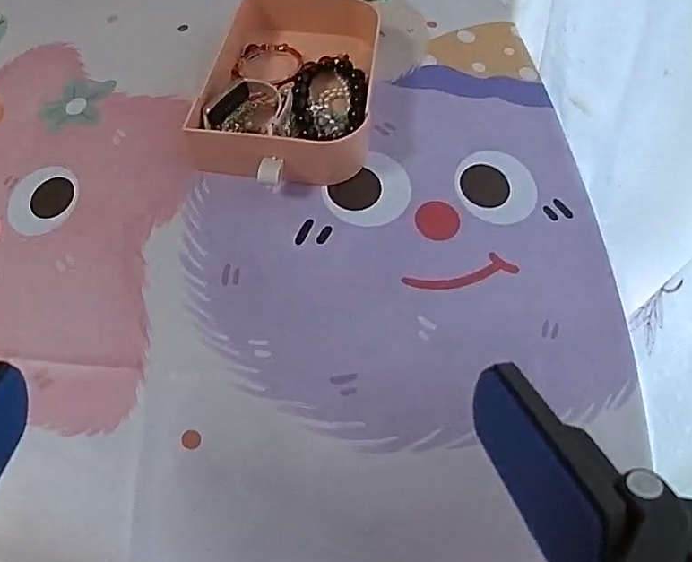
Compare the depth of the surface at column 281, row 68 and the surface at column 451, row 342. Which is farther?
the surface at column 281, row 68
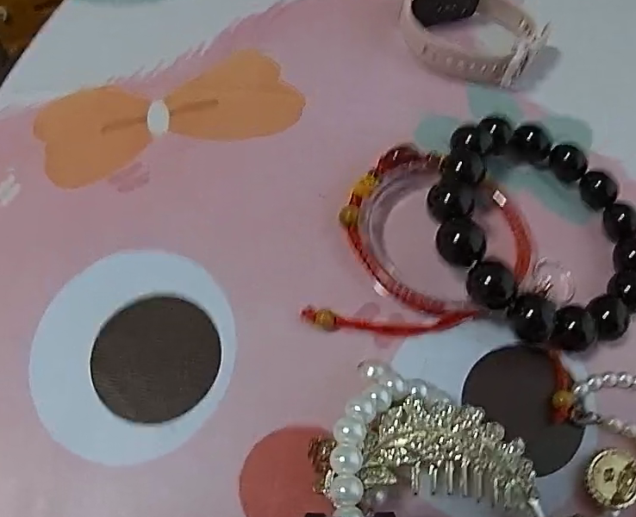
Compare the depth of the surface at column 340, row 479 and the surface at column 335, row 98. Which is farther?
the surface at column 335, row 98
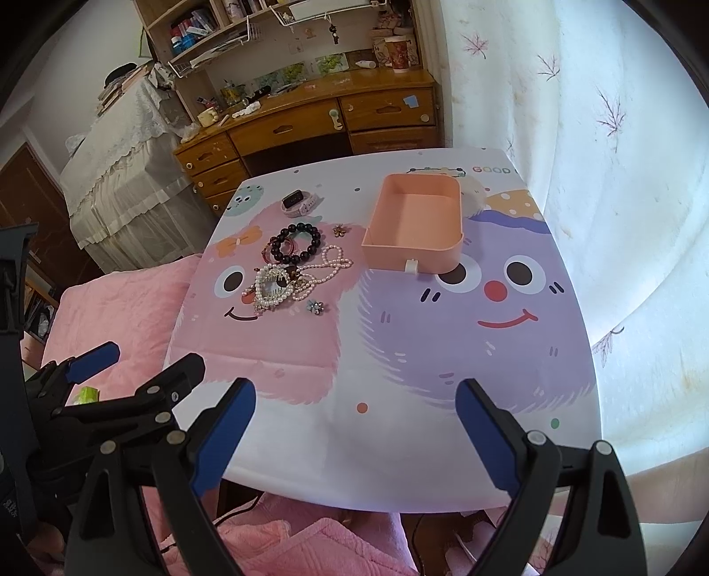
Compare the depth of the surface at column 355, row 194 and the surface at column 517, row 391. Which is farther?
the surface at column 355, row 194
